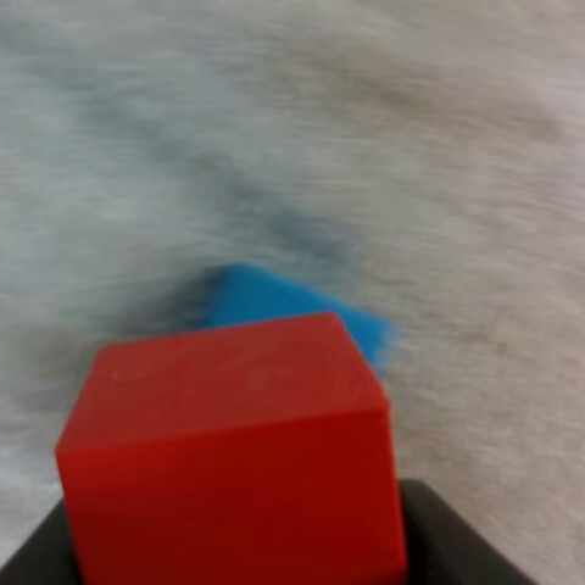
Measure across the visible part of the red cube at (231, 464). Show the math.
Real size ~ 3.7 cm
Opposite edges: (63, 487), (391, 444)
Size in the image = sqrt((391 - 63)**2 + (487 - 444)**2) = 331 px
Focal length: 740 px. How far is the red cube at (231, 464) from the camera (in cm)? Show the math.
Depth = focal length * real size / size in the image = 740 * 3.7 / 331 = 8.3 cm
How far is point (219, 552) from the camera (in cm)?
8.3
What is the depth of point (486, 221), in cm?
22.2
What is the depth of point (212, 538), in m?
0.082
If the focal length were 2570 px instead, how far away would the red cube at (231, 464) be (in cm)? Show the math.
Depth = focal length * real size / size in the image = 2570 * 3.7 / 331 = 28.7 cm
